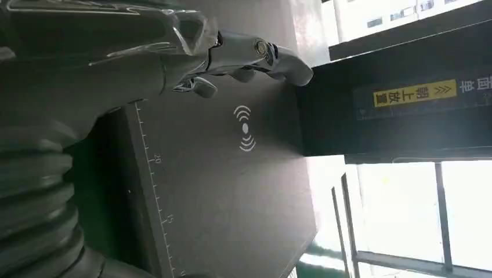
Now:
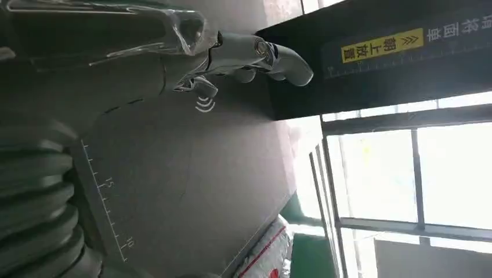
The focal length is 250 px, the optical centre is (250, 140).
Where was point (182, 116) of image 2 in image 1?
[229, 156]
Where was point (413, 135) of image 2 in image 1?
[438, 168]
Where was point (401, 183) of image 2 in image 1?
[424, 219]
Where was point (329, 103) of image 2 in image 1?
[359, 145]
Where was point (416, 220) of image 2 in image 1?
[442, 260]
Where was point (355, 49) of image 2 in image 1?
[388, 95]
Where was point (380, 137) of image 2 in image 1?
[401, 169]
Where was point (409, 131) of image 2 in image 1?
[433, 164]
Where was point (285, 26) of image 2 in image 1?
[319, 70]
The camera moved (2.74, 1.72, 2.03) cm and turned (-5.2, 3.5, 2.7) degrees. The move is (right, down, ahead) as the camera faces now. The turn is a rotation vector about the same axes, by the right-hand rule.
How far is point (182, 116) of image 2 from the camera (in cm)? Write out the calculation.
Same point in image 1: (229, 156)
Lens distortion: small
Corrected for the turn = (229, 156) rotated by (5.2, -3.5, -2.7) degrees = (214, 135)
Parallax in x = 214 - 182 = 32 px
Pixels from centre = 214 - 250 = -36 px
Depth = (focal length * move right - pixels from centre * move ahead) / parallax = (250 * 2.74 - (-36) * 2.03) / 32 = (685 - (-73.08)) / 32 = 758.08 / 32 = 23.7 cm
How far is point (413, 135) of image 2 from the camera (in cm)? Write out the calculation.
Same point in image 1: (438, 168)
Lens distortion: small
Corrected for the turn = (438, 168) rotated by (5.2, -3.5, -2.7) degrees = (415, 136)
Parallax in x = 415 - 413 = 2 px, too small to triangulate
Depth by eye: about 209.4 cm
